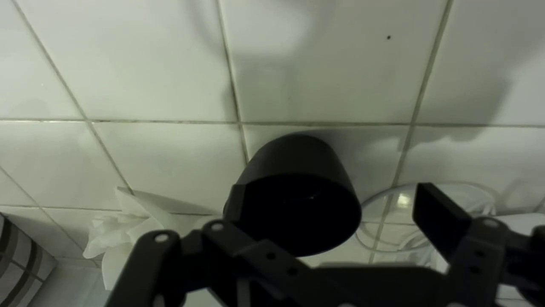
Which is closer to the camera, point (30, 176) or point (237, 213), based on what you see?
point (237, 213)

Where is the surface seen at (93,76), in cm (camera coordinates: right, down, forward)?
(-11.5, -5.0, 19.8)

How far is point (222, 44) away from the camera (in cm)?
17.4

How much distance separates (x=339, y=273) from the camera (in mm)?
88

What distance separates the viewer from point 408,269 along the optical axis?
9.5cm

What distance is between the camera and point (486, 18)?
0.494 feet

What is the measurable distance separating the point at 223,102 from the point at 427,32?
122 mm

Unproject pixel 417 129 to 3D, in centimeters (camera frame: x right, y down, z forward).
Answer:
(9.3, -1.7, 20.3)

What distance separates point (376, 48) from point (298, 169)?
0.077 meters

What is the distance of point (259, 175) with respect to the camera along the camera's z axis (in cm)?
17.4

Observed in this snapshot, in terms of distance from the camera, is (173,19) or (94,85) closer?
(173,19)

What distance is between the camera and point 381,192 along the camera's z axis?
25.0 centimetres

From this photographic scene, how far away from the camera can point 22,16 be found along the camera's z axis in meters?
0.175

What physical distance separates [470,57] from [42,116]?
280mm

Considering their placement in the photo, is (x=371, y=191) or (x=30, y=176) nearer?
(x=371, y=191)

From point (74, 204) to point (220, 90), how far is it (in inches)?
8.57

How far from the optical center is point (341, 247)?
1.047ft

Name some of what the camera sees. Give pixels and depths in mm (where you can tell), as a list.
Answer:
- small black cup [294,158]: 182 mm
- thin white cable [379,193]
